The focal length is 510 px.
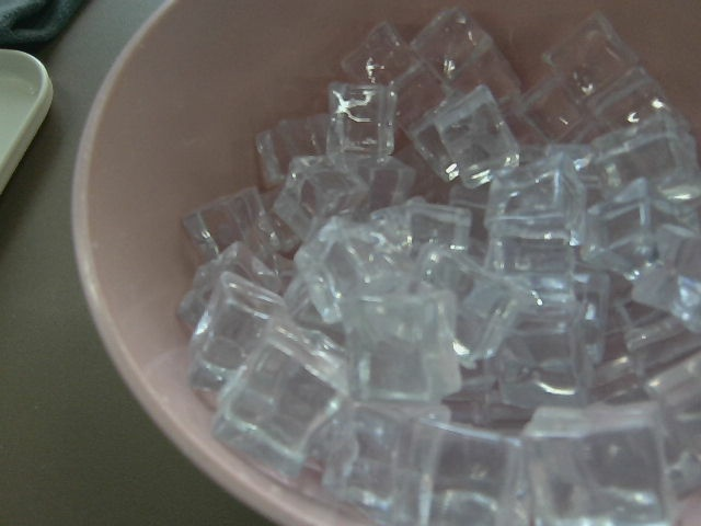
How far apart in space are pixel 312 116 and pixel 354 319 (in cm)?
9.9

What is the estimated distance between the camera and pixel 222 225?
0.168 meters

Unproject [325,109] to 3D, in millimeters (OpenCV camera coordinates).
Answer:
(-10, -61, 199)

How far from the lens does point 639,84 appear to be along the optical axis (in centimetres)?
17.6

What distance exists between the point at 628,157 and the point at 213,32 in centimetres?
13.5

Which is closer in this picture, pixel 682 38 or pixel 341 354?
pixel 341 354

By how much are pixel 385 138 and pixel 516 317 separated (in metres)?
0.087

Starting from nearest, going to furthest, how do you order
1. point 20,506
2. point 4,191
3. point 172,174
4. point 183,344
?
point 183,344 → point 172,174 → point 20,506 → point 4,191

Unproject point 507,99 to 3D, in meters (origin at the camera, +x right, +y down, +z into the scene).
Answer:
(0.060, -0.064, 0.196)

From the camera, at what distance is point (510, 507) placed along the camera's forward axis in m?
0.099

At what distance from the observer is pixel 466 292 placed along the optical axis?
5.18 inches

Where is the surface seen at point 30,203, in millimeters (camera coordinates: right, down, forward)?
(-153, -30, 242)

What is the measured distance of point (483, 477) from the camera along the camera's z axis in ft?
0.329

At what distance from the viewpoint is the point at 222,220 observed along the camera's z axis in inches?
6.59

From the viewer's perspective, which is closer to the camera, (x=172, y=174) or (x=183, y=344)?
(x=183, y=344)

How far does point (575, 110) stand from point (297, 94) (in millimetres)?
103

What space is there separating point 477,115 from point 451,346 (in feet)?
0.311

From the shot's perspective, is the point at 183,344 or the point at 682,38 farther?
the point at 682,38

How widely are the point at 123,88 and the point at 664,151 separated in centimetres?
15.8

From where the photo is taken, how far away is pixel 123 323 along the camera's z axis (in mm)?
115

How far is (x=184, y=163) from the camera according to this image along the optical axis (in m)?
0.163

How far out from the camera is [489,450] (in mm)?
100

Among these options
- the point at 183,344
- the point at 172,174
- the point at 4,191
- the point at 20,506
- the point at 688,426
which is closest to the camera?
the point at 688,426
